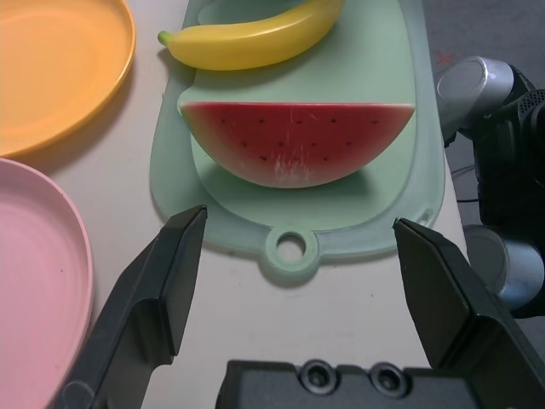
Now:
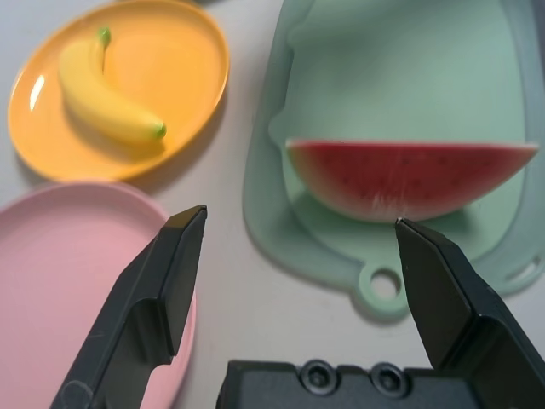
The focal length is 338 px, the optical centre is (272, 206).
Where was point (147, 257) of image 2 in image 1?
on the gripper
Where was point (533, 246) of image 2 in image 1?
[421, 207]
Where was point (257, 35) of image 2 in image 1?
[166, 8]
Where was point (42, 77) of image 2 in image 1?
out of view
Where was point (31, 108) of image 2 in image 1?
out of view
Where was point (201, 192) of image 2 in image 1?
[105, 167]
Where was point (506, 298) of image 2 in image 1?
hidden
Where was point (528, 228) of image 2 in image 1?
[417, 191]
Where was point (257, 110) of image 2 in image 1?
[166, 83]
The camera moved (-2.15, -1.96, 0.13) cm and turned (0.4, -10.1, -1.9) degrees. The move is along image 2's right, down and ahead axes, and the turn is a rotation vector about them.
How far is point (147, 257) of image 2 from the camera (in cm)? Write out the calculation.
In image 1: it moves with the camera, so can't triangulate
Depth: about 8.9 cm
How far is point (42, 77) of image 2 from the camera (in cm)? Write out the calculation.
In image 1: out of view, so can't triangulate
Depth: about 33.2 cm
